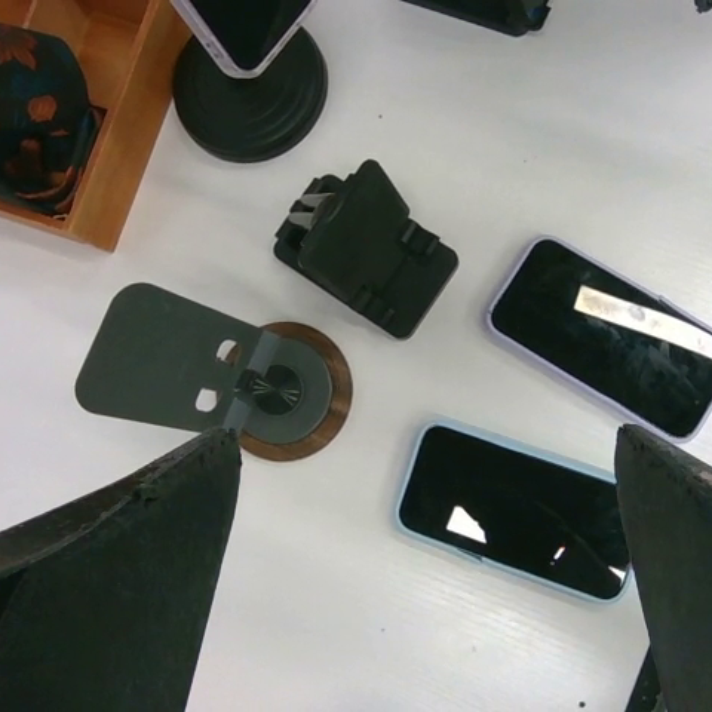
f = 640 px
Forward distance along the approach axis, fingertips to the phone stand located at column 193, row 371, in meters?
0.133 m
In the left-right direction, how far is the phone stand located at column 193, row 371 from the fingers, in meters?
left: 0.125 m
